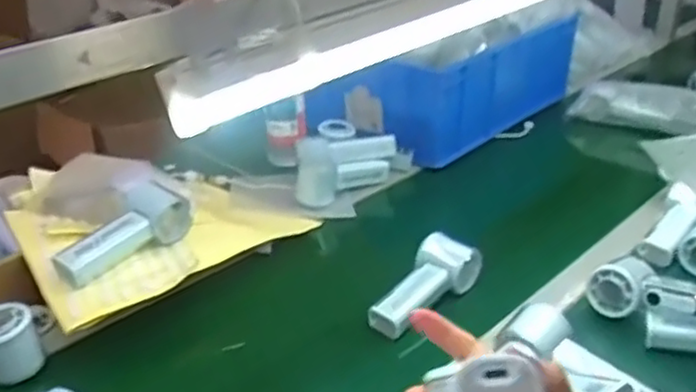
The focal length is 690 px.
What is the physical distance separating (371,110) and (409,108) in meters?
0.08

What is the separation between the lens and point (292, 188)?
102.9 cm

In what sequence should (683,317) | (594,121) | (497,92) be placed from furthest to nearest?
(594,121) > (497,92) > (683,317)

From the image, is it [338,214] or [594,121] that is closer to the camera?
[338,214]

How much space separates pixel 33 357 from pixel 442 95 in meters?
0.68

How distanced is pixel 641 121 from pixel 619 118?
4.1cm

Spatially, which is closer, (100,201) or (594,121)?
(100,201)

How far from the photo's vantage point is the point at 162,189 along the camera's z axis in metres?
0.82

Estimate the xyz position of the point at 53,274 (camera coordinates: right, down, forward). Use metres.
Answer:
(-0.310, 0.083, 0.722)

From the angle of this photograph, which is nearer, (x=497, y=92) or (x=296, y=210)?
(x=296, y=210)

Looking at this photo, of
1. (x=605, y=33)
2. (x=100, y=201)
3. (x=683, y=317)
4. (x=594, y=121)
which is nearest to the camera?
(x=683, y=317)

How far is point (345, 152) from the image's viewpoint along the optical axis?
105.5 cm

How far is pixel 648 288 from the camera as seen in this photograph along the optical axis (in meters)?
0.72

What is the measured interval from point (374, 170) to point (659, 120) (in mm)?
552

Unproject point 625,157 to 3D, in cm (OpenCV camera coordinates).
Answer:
(53.3, -7.4, 131.7)

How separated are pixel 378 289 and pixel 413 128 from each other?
0.27 meters

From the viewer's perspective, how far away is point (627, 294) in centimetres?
73.3

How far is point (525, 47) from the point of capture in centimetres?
122.8

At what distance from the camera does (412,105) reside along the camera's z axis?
3.641 feet

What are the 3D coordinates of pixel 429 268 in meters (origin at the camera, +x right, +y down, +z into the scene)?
(0.095, 0.084, 0.798)

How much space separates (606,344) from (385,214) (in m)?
0.40

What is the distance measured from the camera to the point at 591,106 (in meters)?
1.31

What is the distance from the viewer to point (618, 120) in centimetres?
128.4
